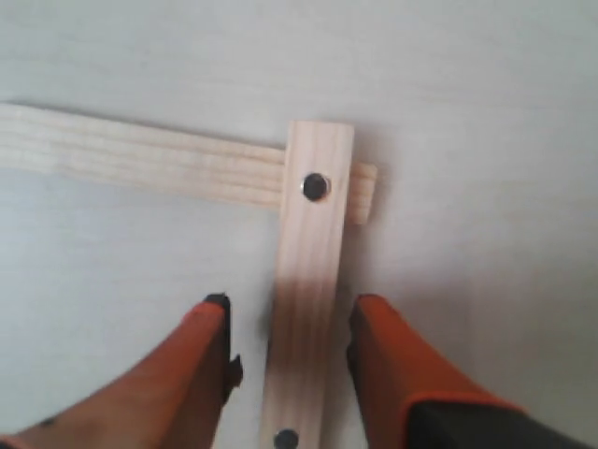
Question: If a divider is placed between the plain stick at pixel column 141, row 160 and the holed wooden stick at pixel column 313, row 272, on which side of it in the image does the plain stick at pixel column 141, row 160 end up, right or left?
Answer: left

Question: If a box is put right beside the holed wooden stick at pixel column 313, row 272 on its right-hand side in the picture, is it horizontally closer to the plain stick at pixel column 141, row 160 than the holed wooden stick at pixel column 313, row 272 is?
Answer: no

